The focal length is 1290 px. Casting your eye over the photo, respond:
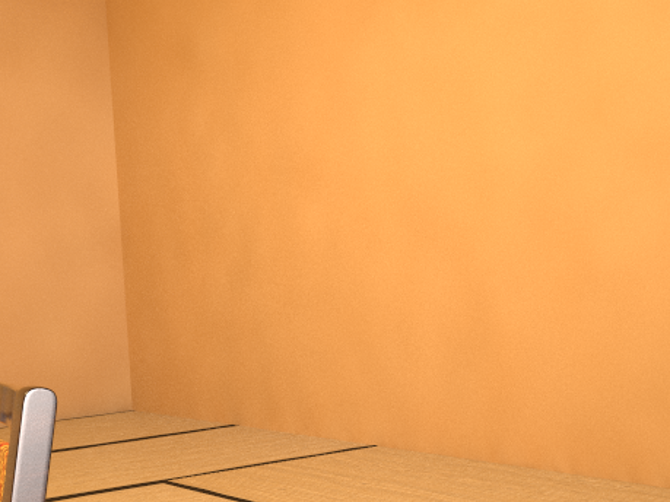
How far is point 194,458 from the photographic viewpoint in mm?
4388

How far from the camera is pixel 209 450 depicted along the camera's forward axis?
4577 mm

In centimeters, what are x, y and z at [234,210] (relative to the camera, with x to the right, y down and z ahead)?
(-40, -16, 515)

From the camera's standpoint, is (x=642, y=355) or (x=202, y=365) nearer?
(x=642, y=355)

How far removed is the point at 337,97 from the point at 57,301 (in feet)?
6.60

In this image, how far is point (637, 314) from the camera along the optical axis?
3437 mm

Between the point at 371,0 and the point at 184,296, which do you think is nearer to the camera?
the point at 371,0

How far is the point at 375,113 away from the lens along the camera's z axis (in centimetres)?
433

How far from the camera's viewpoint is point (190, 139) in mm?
5425

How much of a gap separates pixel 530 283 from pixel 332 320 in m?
1.04

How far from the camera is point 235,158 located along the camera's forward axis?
5120 millimetres

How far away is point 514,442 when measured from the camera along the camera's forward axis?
12.7 feet

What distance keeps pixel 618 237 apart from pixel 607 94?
0.38 m

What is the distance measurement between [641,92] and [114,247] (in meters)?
3.24

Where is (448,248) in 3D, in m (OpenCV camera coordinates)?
(0.35, -0.01, 4.05)

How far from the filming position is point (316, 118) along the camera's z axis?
463cm

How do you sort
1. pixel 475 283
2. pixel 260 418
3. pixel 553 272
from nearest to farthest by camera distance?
pixel 553 272 → pixel 475 283 → pixel 260 418

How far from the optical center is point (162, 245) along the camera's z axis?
570 centimetres

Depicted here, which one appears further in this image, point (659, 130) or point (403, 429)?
point (403, 429)

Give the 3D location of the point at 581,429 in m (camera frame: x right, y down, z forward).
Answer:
(0.68, 0.49, 3.63)

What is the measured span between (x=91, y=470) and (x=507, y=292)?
1505mm

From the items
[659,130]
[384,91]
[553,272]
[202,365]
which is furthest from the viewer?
[202,365]

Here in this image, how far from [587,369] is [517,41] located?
953mm
